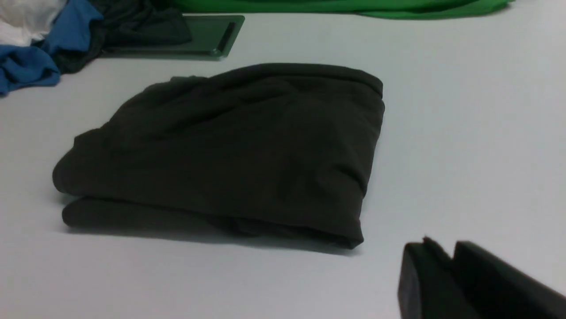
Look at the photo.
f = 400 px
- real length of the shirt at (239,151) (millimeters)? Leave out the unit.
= 304
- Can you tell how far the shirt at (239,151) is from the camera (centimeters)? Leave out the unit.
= 39.4
